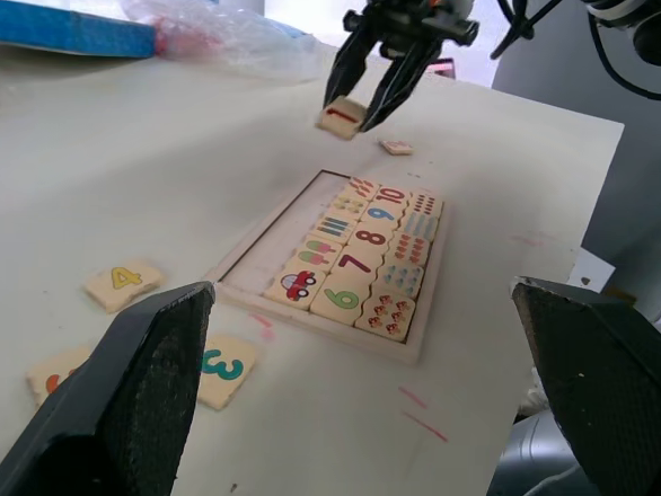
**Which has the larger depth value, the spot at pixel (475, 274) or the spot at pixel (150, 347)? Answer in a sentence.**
In terms of distance to the camera, between the spot at pixel (475, 274) and the spot at pixel (150, 347) the larger belongs to the spot at pixel (475, 274).

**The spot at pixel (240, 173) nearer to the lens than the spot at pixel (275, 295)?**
No

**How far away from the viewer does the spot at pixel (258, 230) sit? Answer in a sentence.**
The depth of the spot at pixel (258, 230) is 12.1 inches.

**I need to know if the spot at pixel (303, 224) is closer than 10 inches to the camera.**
No

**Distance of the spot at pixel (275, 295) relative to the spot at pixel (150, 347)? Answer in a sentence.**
The straight-line distance between the spot at pixel (150, 347) and the spot at pixel (275, 295) is 7.3 inches.

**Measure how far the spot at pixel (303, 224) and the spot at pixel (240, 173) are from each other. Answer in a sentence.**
The 3D distance between the spot at pixel (303, 224) and the spot at pixel (240, 173) comes to 3.7 inches.

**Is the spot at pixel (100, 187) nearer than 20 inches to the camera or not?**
Yes

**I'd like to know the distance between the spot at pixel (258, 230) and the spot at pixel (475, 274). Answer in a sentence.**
As the crow flies, the spot at pixel (258, 230) to the spot at pixel (475, 274) is 6.0 inches.

